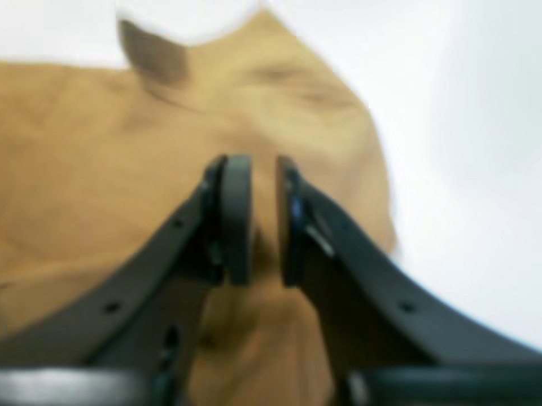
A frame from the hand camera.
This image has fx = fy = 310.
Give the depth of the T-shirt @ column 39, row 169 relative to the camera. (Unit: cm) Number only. 21.4
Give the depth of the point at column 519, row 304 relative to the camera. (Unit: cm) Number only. 19.0
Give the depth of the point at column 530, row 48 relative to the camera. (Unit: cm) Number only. 24.9
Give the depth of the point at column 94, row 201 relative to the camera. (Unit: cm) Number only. 20.4
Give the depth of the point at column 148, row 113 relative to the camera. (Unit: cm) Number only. 22.7
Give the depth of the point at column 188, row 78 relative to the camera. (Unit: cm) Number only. 24.0
